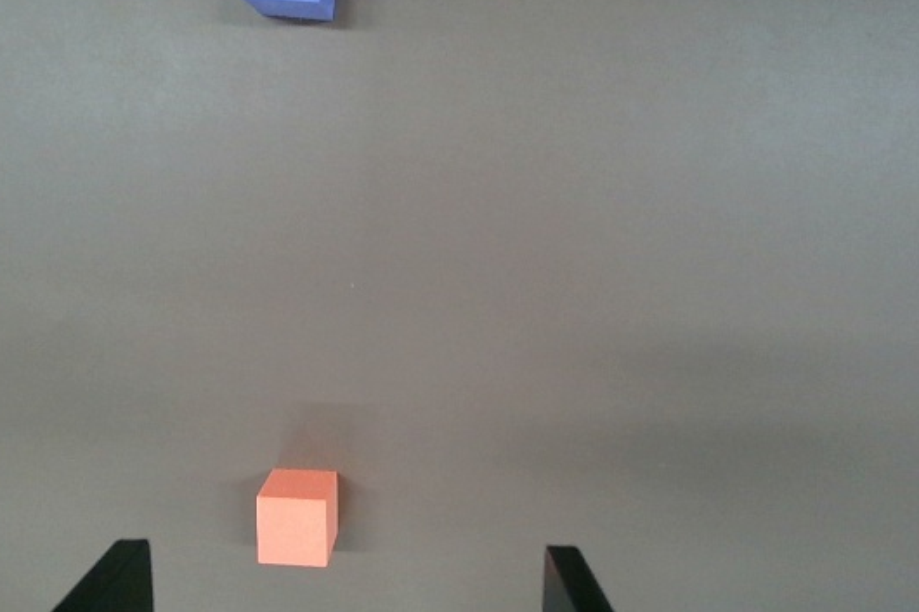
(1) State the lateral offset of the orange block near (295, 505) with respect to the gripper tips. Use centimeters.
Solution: Around 7.3 cm left.
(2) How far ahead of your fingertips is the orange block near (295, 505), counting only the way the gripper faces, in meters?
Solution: Still 0.392 m.
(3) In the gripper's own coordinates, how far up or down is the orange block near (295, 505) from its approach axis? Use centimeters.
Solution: The gripper should go 15.0 cm down.
